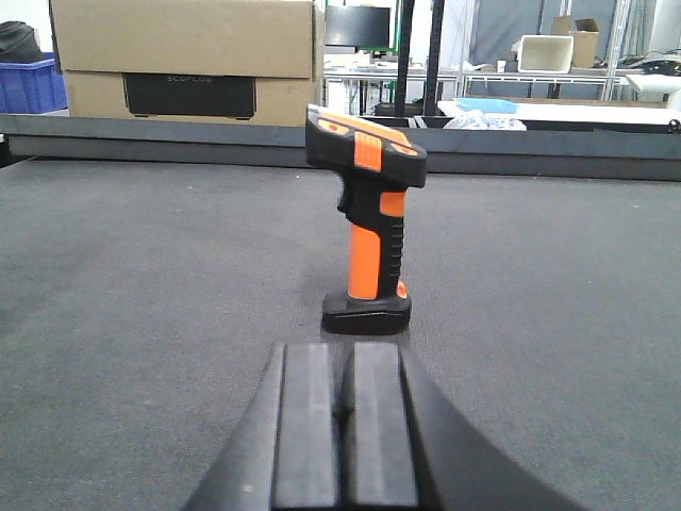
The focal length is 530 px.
How far away from the viewer does the spot at pixel (x=108, y=79) sit in inches? A rough figure will do. Number only.
Answer: 40
whether the spot at pixel (x=293, y=102) is farther from the viewer than the spot at pixel (x=21, y=34)
Answer: No
Which one is closer to the lens, the spot at pixel (x=123, y=122) or the spot at pixel (x=353, y=365), in this image?
Answer: spot at pixel (x=353, y=365)
Between the spot at pixel (x=144, y=435) and the spot at pixel (x=6, y=137), which is further from where the shot was taken?
Answer: spot at pixel (x=6, y=137)
Checking: how far is the spot at pixel (x=6, y=137) from the spot at pixel (x=353, y=365) in inches? A rough figure will do. Number only.
Answer: 50
